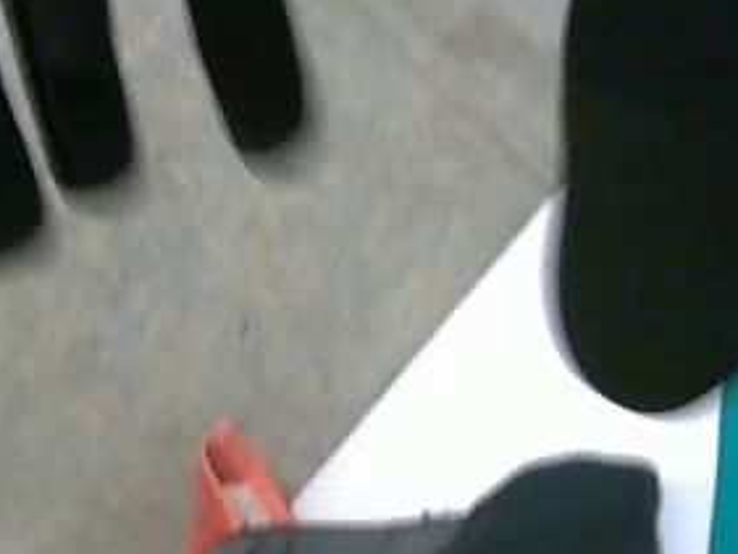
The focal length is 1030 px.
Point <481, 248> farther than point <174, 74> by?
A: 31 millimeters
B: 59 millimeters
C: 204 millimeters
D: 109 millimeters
D
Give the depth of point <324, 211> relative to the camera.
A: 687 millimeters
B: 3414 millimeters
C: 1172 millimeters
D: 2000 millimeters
A
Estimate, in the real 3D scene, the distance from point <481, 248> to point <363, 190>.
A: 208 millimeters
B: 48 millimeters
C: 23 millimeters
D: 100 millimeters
D
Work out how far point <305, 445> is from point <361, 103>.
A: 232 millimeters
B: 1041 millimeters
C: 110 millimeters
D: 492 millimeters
A
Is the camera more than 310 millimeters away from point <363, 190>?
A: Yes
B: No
A
